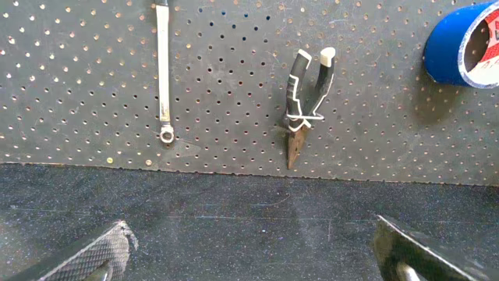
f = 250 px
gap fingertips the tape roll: 329 mm
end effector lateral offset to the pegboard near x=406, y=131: 213 mm right
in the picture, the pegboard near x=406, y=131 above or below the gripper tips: above
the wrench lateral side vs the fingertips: left
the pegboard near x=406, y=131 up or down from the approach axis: down
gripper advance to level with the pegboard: 267 mm
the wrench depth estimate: 339 mm
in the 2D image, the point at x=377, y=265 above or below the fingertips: below
